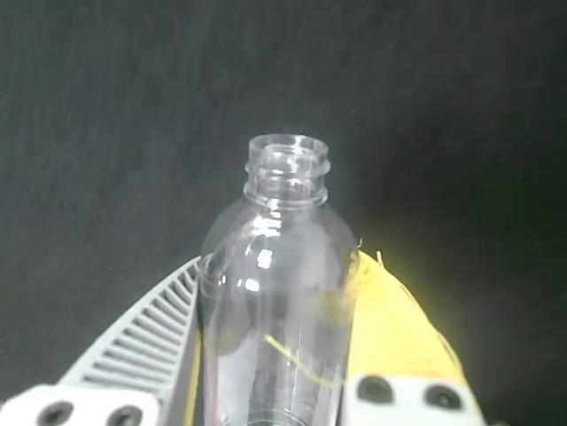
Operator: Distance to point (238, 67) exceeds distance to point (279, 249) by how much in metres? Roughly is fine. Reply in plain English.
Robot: Seen from the camera, point (238, 67) lies further off than point (279, 249) by about 0.10m.
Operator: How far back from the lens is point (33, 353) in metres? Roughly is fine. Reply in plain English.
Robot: Point (33, 353) sits 0.25m from the camera.
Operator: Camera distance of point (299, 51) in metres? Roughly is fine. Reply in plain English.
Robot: The camera is separated from point (299, 51) by 0.19m.
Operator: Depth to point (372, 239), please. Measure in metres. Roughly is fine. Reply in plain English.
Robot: Point (372, 239) has a depth from the camera of 0.20m.
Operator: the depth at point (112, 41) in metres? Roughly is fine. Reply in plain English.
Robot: From the lens, point (112, 41) is about 0.21m away.
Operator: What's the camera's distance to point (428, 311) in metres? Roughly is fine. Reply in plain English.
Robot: Point (428, 311) appears at a camera distance of 0.20m.
